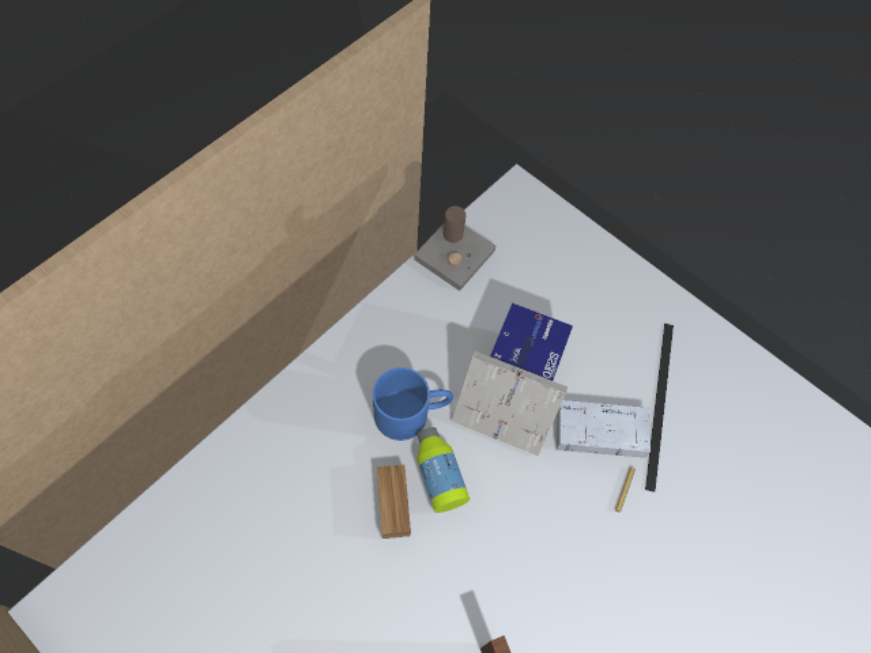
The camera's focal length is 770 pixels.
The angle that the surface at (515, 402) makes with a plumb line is 27°.
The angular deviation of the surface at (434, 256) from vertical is 89°.
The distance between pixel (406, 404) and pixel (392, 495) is 14.8 cm.
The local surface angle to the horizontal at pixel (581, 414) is 0°.
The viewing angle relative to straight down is 27°.
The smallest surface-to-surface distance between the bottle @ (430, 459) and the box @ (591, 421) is 15.1 cm.
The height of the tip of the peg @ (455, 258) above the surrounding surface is 0.8 cm.
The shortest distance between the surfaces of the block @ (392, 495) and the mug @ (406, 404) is 4.6 cm.
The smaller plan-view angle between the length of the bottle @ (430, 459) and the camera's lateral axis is 71°.
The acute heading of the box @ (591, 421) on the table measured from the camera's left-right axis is 4°.
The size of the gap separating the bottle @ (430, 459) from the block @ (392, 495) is 1.9 cm.
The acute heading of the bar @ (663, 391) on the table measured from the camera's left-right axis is 77°.
